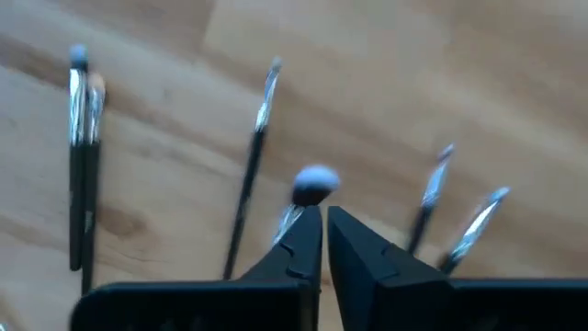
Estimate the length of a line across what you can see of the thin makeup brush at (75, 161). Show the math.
Actual span ≈ 13.4 cm
Endpoints: (73, 269), (79, 45)
Span in pixels = √((79 − 73)² + (269 − 45)²) = 224 px
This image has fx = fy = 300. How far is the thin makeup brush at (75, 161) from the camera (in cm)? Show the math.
Depth = focal length × actual span / span in pixels = 300 × 13.4 / 224 = 17.9 cm
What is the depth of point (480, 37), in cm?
18.2
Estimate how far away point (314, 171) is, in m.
0.185
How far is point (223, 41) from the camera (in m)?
0.173
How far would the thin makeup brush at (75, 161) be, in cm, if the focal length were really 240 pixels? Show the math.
Depth = focal length × actual span / span in pixels = 240 × 13.4 / 224 = 14.4 cm
